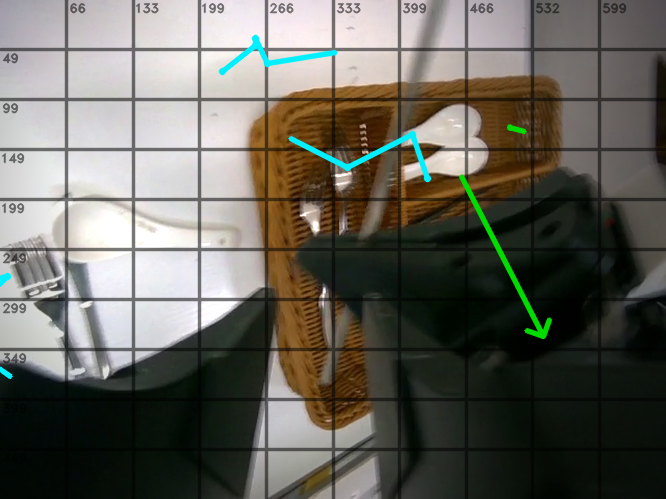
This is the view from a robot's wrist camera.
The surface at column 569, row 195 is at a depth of 15 cm.
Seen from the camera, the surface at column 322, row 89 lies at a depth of 30 cm.
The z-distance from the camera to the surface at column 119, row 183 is 29 cm.
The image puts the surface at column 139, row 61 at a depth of 28 cm.
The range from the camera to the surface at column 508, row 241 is 15 cm.
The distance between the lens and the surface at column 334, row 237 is 20 cm.
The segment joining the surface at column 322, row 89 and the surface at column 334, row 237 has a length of 15 cm.
